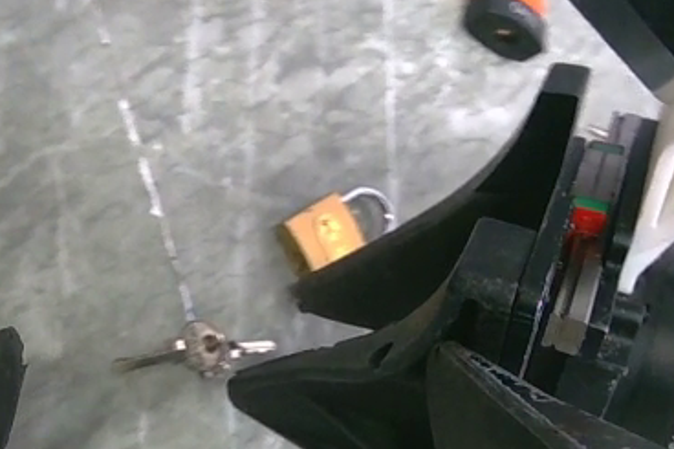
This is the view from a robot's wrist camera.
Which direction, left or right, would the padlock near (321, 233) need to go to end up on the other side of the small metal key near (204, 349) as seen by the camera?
left
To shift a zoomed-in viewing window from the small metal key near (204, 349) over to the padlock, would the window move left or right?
right
